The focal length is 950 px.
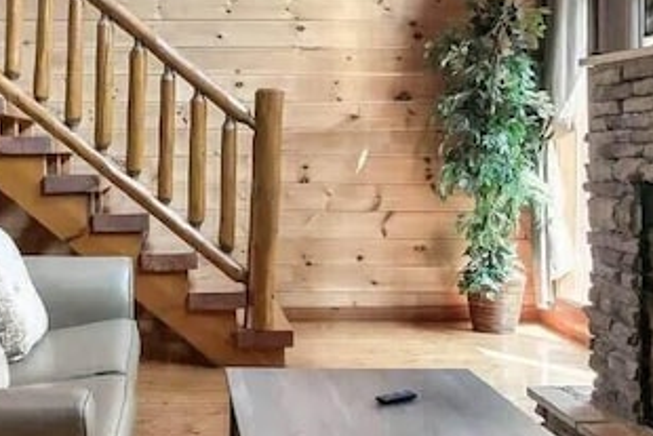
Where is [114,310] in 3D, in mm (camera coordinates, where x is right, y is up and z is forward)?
(-731, -318, 3324)

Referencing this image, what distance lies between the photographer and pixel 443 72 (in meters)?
5.39

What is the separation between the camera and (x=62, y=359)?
2.76 m

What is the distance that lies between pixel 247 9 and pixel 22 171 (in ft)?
5.70

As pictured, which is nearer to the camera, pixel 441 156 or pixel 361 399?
pixel 361 399

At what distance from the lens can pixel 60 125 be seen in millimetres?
4272

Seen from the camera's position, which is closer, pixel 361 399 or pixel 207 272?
pixel 361 399

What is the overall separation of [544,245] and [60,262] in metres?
2.85

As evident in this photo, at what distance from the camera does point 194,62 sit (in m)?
5.36

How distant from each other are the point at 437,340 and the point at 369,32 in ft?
5.88

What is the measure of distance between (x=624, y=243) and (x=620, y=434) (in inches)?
24.1

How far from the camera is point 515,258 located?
522 centimetres

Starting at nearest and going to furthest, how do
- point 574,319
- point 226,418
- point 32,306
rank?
point 32,306 → point 226,418 → point 574,319

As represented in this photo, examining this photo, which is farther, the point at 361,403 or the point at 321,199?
the point at 321,199

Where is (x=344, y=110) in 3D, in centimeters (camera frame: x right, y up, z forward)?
(10, 62, 547)

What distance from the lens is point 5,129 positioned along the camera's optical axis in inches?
175

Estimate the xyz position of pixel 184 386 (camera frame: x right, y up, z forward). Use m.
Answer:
(-0.60, -0.71, 4.11)

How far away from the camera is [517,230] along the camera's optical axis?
5457mm

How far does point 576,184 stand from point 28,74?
10.2ft

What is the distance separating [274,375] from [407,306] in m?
2.96

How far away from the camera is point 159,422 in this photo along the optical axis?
359 centimetres

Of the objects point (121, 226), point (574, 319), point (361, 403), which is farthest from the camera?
point (574, 319)

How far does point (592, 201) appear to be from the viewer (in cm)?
332
